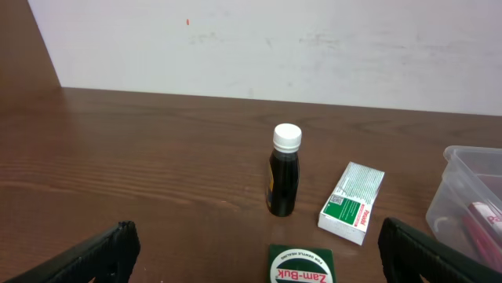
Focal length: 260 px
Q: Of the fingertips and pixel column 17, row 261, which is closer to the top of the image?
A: the fingertips
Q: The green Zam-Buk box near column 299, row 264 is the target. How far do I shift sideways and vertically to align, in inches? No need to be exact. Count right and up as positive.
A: [2, -5]
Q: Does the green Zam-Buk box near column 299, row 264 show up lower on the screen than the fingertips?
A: yes
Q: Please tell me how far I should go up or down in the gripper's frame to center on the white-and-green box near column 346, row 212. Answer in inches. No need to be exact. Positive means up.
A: -5
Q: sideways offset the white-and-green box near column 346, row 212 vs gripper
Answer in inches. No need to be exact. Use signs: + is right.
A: 4
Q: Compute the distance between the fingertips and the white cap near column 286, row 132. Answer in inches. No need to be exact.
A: 7
